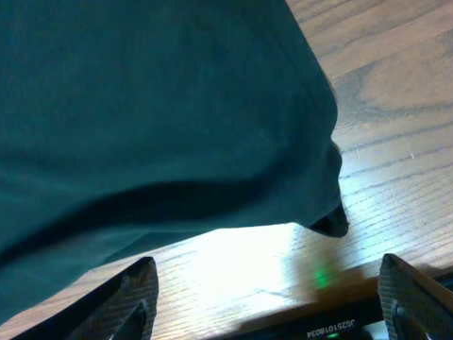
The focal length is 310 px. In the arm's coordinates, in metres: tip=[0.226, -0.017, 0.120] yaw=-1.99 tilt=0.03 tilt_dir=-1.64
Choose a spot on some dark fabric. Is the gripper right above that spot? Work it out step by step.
Dark fabric: at (152, 105)
Where the gripper would land: (262, 142)
Gap right in the picture ≈ -0.073 m
Gap up in the picture ≈ 0.027 m
Picture right, in the arm's axes = (cos(yaw), sin(yaw)) = (cos(-1.99), sin(-1.99)) = (-0.407, -0.913)
Picture up, in the arm's axes = (-sin(yaw), cos(yaw)) = (0.913, -0.407)
Move = gap right × picture right + gap up × picture up = -0.073 × (-0.407, -0.913) + 0.027 × (0.913, -0.407) = (0.054, 0.056) m
Goal = tip + move = (0.226, -0.017) + (0.054, 0.056) = (0.280, 0.039) m
Distance to move = √(0.054² + 0.056²) = 0.078 m
Lined up (within 0.02 m)? 0.078 ≥ 0.02, so no
